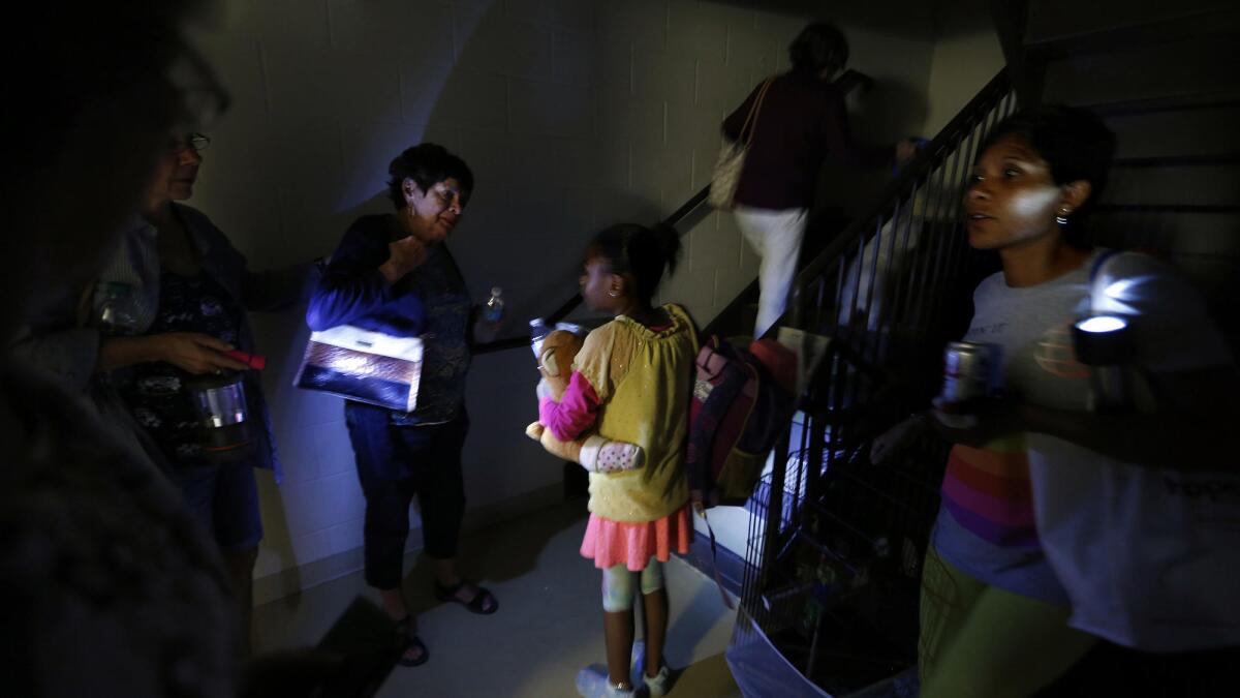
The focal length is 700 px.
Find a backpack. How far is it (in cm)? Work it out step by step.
Pixel: (736, 421)
Opposite edges: (723, 603), (755, 341)
Span in the image = sqrt((755 - 723)^2 + (603 - 341)^2) = 264 px
True span: about 68.9 cm
Depth = focal length * true span / span in the image = 700 * 68.9 / 264 = 182.7 cm
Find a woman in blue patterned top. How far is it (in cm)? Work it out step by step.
Pixel: (433, 433)
Opposite edges: (407, 150), (414, 665)
Span in the image = sqrt((414 - 407)^2 + (665 - 150)^2) = 515 px
True span: about 156.8 cm
Depth = focal length * true span / span in the image = 700 * 156.8 / 515 = 213.1 cm
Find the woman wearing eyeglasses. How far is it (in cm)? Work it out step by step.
Pixel: (175, 350)
Opposite edges: (167, 144), (246, 647)
Span in the image = sqrt((246 - 167)^2 + (647 - 144)^2) = 509 px
True span: about 125.3 cm
Depth = focal length * true span / span in the image = 700 * 125.3 / 509 = 172.3 cm
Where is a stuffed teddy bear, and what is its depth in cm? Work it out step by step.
Pixel: (554, 389)
Opposite edges: (544, 339), (603, 471)
Span in the image = sqrt((603 - 544)^2 + (471 - 339)^2) = 145 px
True span: about 36.7 cm
Depth = focal length * true span / span in the image = 700 * 36.7 / 145 = 177.2 cm
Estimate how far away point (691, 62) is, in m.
3.170
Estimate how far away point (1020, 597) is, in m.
1.329
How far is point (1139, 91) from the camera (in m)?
2.156
